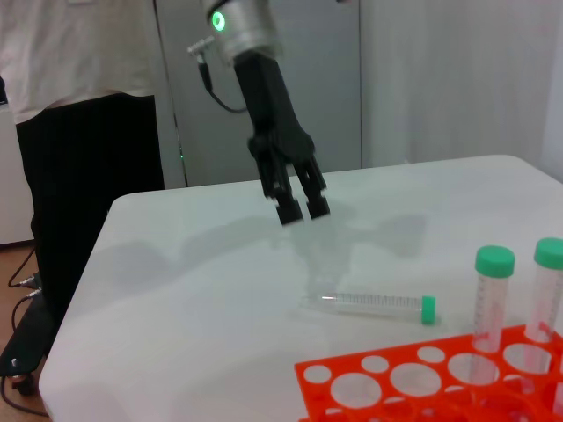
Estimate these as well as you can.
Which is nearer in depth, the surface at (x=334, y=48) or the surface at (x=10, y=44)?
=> the surface at (x=10, y=44)
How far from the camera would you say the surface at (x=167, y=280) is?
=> 534mm
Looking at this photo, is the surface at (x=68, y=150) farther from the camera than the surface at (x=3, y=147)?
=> no
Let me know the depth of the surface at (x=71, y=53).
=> 1045mm
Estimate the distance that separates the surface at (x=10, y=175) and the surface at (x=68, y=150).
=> 1038mm
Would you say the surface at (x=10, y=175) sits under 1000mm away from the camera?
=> no
